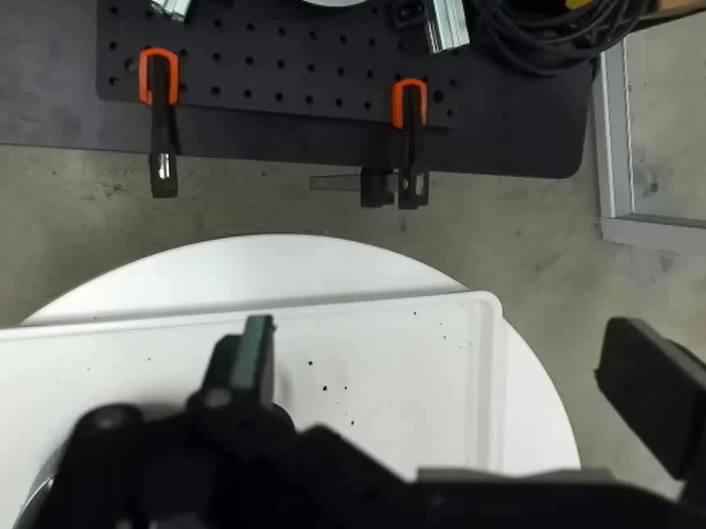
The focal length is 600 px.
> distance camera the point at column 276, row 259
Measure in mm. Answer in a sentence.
Measured from the camera, the point at column 276, row 259 is 693 millimeters away.
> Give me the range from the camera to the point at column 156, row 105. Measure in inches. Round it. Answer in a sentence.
The camera is separated from the point at column 156, row 105 by 18 inches.
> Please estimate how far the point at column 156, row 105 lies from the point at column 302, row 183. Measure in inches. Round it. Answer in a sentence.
The 3D distance between the point at column 156, row 105 and the point at column 302, row 183 comes to 44 inches.
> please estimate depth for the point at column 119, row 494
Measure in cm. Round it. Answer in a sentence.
From the viewpoint of this photo, the point at column 119, row 494 is 9 centimeters away.
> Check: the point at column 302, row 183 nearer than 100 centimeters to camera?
No.
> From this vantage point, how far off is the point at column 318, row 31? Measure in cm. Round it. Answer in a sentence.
Measured from the camera, the point at column 318, row 31 is 50 centimeters away.
